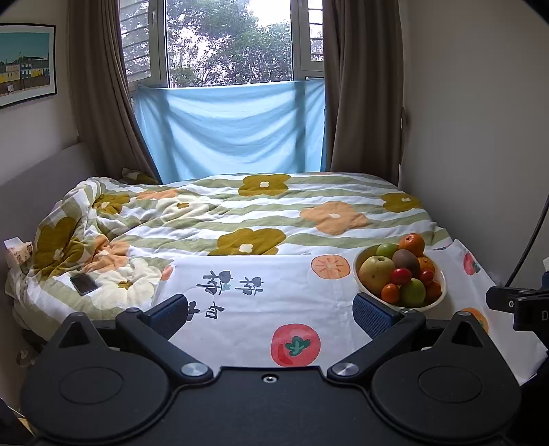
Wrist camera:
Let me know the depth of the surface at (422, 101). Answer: 1.12 m
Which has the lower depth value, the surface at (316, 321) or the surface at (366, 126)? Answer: the surface at (316, 321)
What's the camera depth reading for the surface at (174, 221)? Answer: 1.09 m
